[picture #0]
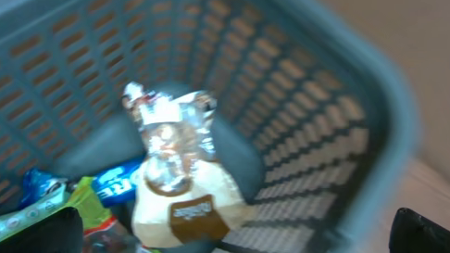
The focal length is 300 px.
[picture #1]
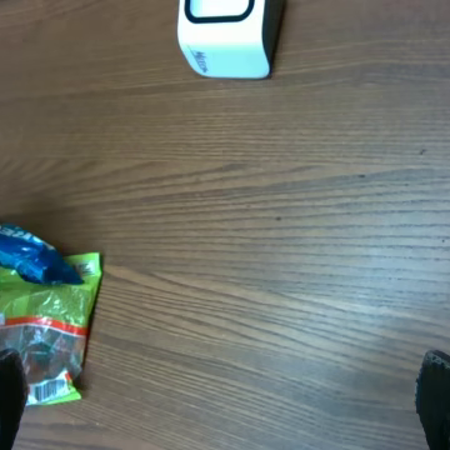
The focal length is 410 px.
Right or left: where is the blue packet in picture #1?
left
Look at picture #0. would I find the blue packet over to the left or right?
left
